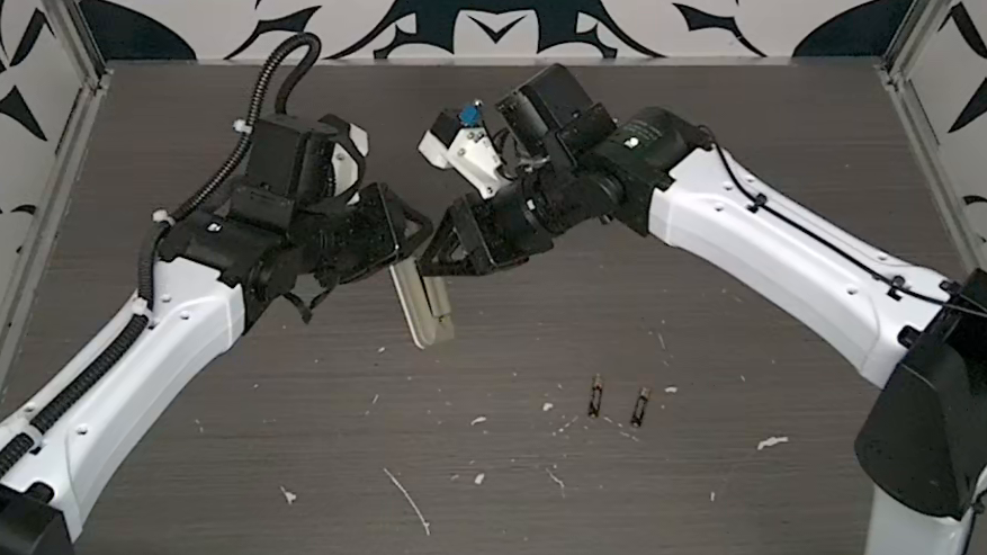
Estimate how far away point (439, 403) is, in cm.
91.3
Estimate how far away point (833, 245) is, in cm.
52.2
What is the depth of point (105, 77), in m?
1.254
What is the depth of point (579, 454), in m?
0.880
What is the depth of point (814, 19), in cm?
122.4
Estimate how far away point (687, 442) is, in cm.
88.7
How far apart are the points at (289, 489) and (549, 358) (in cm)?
30.3
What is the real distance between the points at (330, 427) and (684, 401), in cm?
37.9
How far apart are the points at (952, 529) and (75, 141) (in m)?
1.119
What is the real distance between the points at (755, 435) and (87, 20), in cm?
102.3
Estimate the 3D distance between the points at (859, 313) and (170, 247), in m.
0.438
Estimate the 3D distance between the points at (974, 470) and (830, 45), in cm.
85.9
